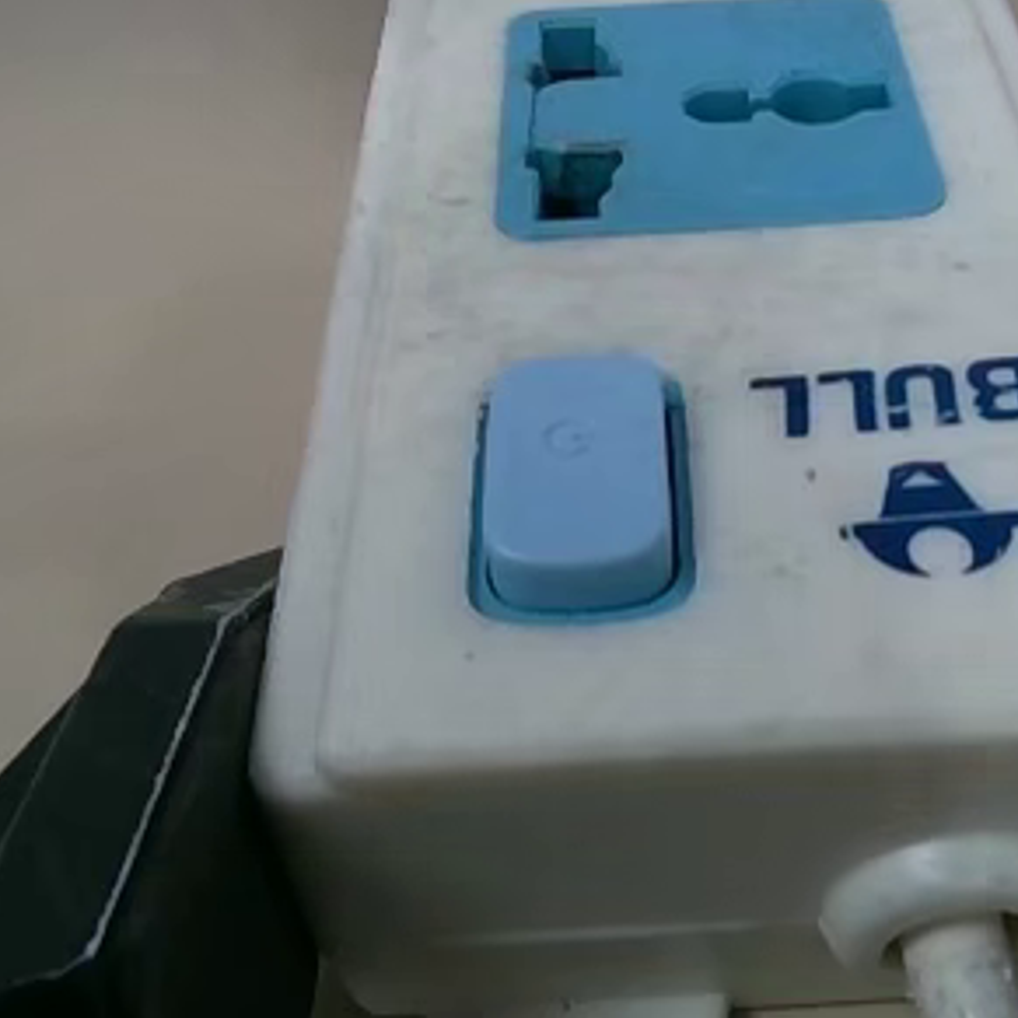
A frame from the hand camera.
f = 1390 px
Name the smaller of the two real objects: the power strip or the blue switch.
the blue switch
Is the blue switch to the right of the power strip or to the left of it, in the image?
left
